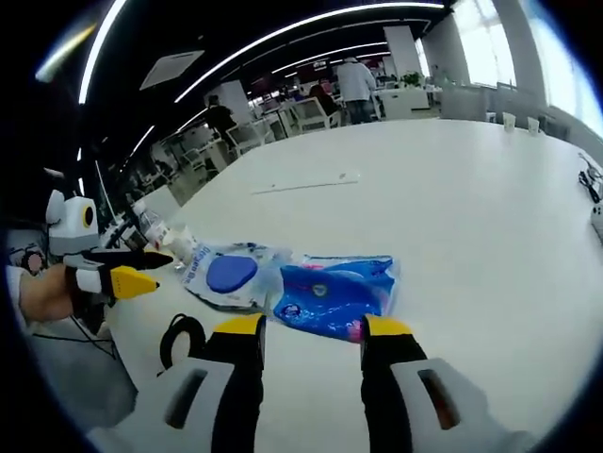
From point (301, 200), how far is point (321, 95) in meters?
2.56

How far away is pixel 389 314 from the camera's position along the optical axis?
0.19 meters

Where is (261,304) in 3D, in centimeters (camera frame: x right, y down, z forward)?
(-6.0, 9.2, 23.0)

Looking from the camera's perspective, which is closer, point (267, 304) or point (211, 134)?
point (267, 304)

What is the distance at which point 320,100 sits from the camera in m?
2.25

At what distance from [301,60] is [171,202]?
4842mm

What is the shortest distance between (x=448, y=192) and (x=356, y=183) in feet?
0.65

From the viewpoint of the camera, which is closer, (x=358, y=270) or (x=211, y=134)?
(x=358, y=270)

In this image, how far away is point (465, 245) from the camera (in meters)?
0.21

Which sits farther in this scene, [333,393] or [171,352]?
[171,352]

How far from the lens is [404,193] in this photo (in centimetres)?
33.9

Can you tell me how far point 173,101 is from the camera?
346.1 cm

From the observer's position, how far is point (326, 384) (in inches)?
5.97

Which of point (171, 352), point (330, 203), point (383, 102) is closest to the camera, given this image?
point (171, 352)

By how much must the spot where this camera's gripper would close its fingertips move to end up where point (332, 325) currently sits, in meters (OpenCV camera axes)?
(0.012, 0.046, 0.067)

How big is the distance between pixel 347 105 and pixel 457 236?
2.74 meters

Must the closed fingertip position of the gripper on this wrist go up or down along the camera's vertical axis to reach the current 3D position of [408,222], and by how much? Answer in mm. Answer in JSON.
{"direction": "up", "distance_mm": 68}

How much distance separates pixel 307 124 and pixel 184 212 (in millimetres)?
2387

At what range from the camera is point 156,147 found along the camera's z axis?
4.07 m

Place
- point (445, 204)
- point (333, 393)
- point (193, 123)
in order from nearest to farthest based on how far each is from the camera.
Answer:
point (333, 393) < point (445, 204) < point (193, 123)

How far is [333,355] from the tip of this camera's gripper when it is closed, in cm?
8.8

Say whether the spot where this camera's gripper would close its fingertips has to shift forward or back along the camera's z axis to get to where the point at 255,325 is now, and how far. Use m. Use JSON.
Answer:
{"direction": "back", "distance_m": 0.037}

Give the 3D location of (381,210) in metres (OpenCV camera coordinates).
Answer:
(0.122, -0.033, 0.324)

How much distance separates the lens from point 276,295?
23.8cm

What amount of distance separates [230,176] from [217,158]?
372.1cm

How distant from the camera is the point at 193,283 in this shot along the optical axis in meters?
0.32

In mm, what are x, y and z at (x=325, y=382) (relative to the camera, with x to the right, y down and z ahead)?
(15, 150, 154)
